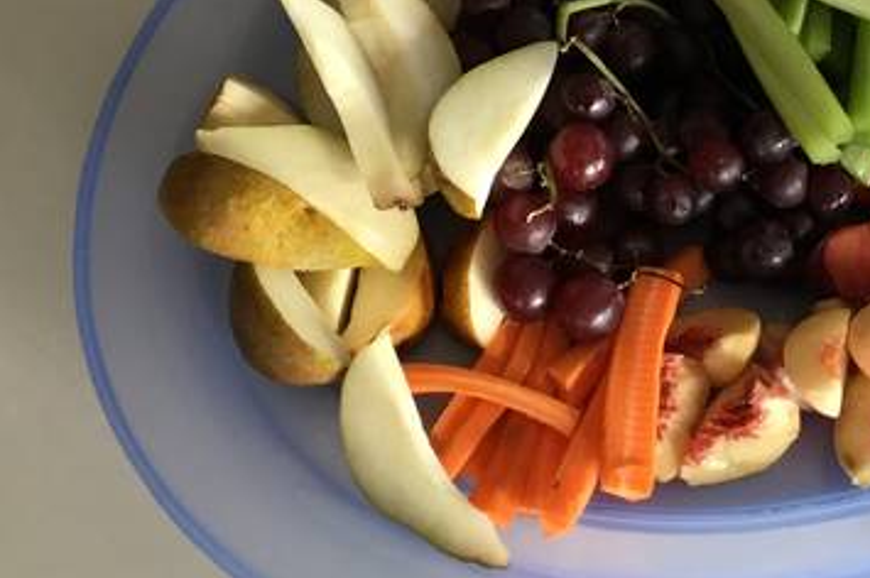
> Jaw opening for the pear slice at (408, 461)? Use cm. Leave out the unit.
2.5
